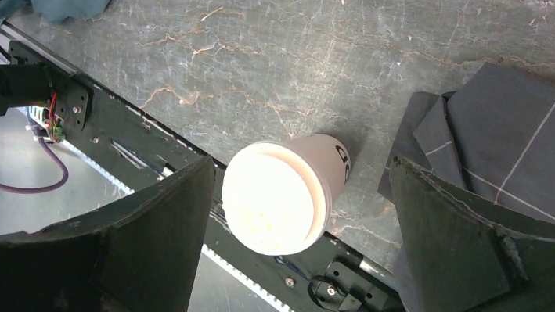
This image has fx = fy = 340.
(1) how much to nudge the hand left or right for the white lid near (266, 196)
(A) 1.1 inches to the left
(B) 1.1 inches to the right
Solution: (A)
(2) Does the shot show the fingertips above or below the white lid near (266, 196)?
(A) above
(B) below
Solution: (A)
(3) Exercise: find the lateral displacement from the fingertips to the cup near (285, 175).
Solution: 0.5 inches to the left
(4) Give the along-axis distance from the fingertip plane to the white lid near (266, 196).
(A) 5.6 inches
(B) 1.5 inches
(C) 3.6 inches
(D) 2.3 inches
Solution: (B)
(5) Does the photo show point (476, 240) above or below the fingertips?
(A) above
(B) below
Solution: (B)
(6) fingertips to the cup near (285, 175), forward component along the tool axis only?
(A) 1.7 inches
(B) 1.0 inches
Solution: (A)
